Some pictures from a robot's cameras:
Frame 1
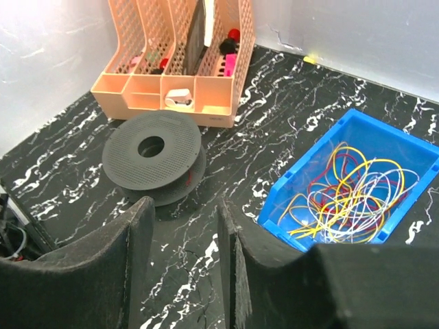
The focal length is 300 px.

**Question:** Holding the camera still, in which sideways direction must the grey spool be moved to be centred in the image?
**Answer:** Right

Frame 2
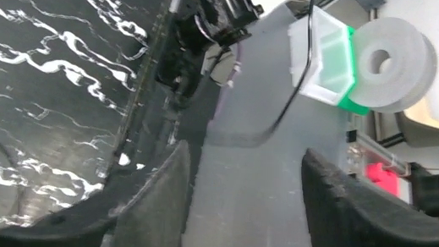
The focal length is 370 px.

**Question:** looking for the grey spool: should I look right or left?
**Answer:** Right

